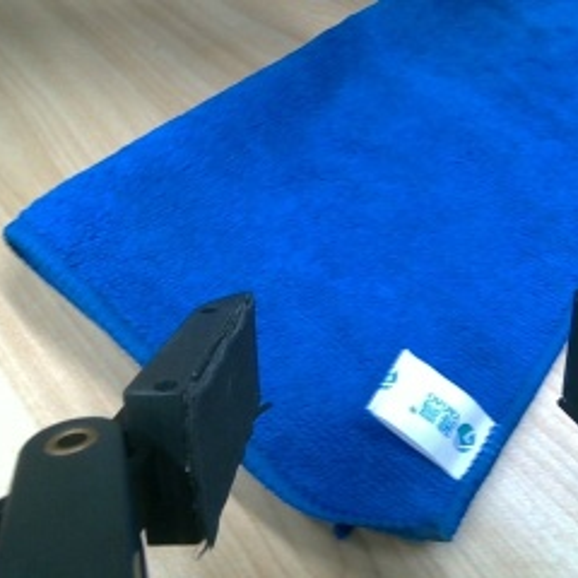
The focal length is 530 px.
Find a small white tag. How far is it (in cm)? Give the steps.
Pixel: (427, 410)
Edge pixels: (385, 378), (477, 448)
Size in pixels = √((477 − 385)² + (448 − 378)²) = 116 px
Actual size ≈ 3.3 cm
Depth = focal length × actual size / size in pixels = 530 × 3.3 / 116 = 15.1 cm
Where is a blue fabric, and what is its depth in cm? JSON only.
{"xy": [405, 186], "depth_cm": 20.2}
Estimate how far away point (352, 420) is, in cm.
15.3
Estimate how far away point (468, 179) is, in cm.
20.9
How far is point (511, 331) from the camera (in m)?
0.17
